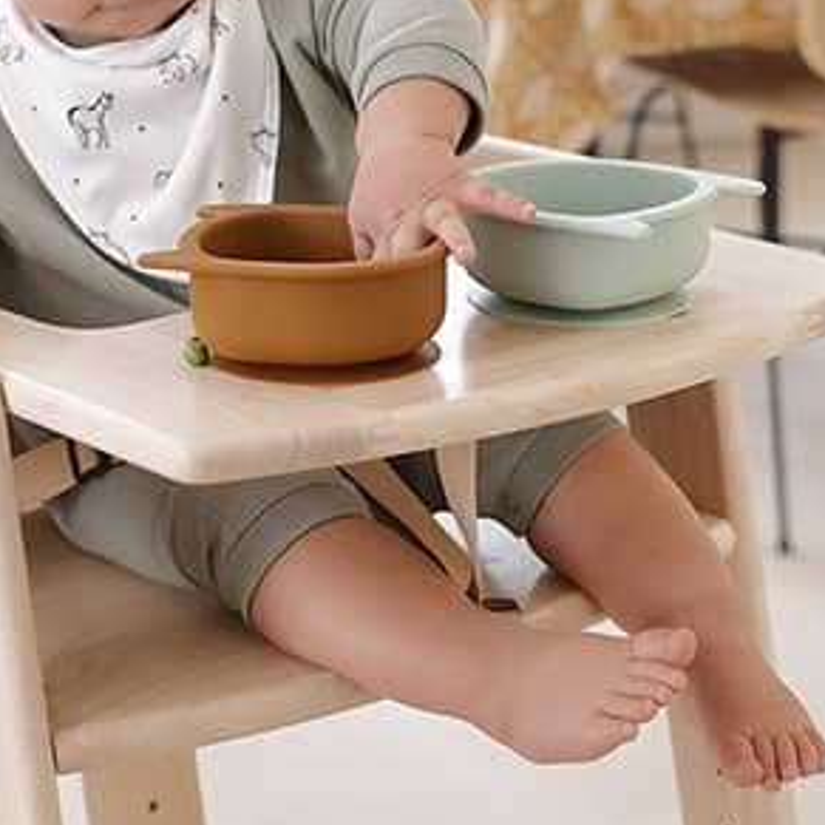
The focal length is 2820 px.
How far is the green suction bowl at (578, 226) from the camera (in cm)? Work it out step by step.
Endpoints: (470, 226), (710, 241)
True size ≈ 10.0 cm
Apparent size = √((710 − 470)² + (241 − 226)²) = 240 px
Distance = focal length × true size / apparent size = 2820 × 10.0 / 240 = 117.5 cm
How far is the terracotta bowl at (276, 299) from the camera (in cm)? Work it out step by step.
Endpoints: (143, 261), (447, 261)
True size ≈ 12.0 cm
Apparent size = 447 − 143 = 304 px
Distance = focal length × true size / apparent size = 2820 × 12.0 / 304 = 111.3 cm
